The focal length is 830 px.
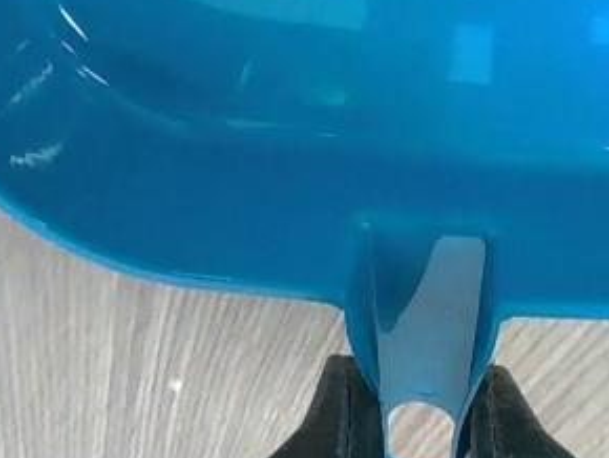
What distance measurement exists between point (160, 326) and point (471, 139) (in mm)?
88

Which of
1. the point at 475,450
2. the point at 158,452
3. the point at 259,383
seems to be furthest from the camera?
the point at 158,452

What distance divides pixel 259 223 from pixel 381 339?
0.083 feet

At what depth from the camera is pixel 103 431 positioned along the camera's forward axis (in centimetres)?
22.0

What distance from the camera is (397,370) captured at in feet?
0.407

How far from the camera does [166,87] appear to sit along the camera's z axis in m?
0.122

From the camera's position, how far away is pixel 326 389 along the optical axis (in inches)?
4.84

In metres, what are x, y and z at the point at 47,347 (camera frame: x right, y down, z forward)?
(-0.055, 0.026, 0.191)

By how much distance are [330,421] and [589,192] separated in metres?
0.047

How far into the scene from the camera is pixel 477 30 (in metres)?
0.107

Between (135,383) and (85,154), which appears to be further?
(135,383)

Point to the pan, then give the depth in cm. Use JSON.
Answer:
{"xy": [446, 1], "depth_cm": 10.5}

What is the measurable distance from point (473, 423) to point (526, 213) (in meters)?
0.029

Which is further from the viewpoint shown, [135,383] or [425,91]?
[135,383]

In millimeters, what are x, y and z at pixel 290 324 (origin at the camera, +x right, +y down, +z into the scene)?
(-2, 19, 170)

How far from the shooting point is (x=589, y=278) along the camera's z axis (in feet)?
0.322

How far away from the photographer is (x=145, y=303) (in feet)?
0.564

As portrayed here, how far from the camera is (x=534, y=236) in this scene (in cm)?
10.5
